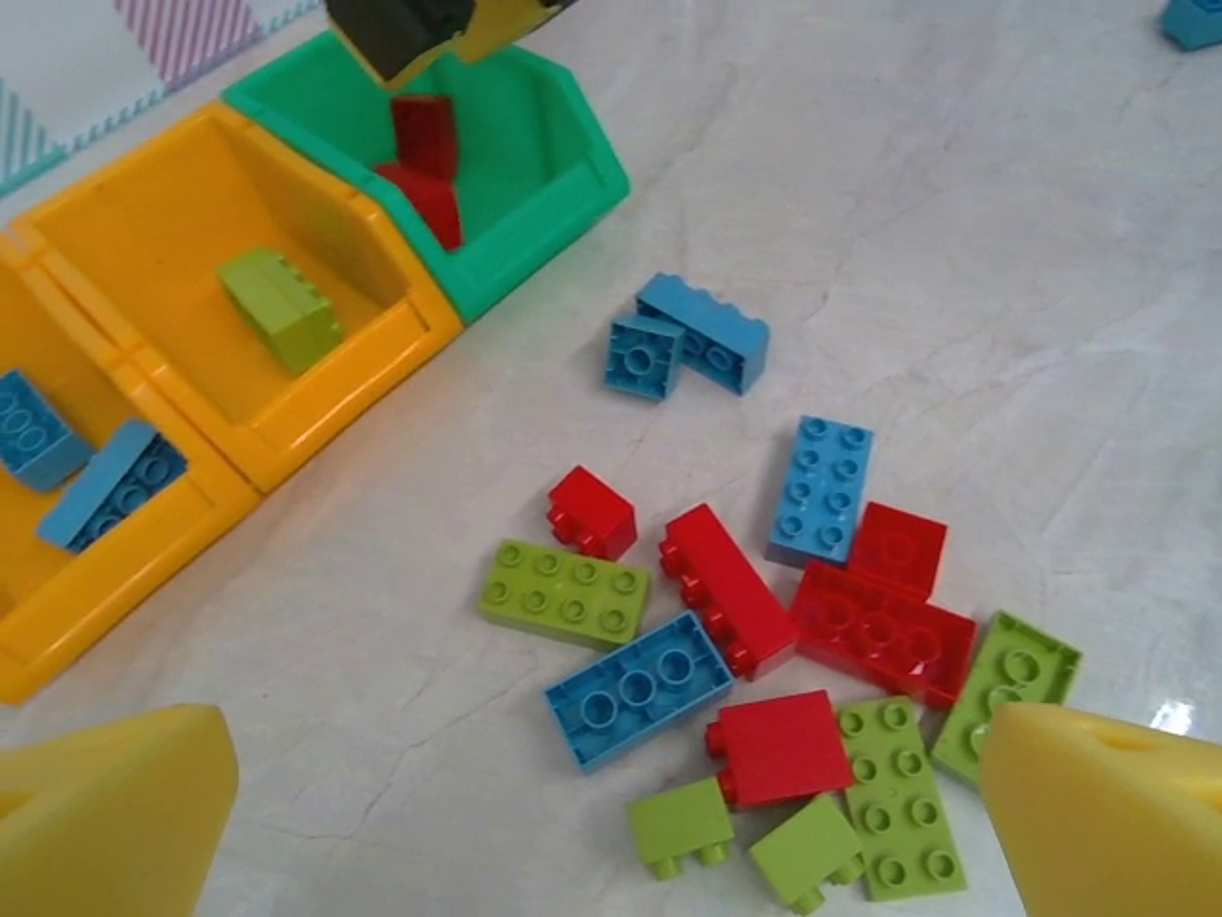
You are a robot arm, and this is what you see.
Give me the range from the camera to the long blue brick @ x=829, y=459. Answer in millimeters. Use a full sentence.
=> From the viewpoint of this photo, the long blue brick @ x=829, y=459 is 315mm away.
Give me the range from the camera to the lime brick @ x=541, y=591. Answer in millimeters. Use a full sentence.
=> From the viewpoint of this photo, the lime brick @ x=541, y=591 is 297mm away.
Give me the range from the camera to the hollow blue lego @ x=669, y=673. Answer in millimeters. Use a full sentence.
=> From the viewpoint of this photo, the hollow blue lego @ x=669, y=673 is 279mm away.
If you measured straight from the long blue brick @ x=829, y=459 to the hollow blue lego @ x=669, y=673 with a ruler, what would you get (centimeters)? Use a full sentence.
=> distance from the long blue brick @ x=829, y=459 to the hollow blue lego @ x=669, y=673 is roughly 11cm
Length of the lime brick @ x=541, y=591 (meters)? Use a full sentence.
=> The real-world length of the lime brick @ x=541, y=591 comes to approximately 0.06m.
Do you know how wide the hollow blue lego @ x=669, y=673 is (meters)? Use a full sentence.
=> The hollow blue lego @ x=669, y=673 has a width of 0.03m.
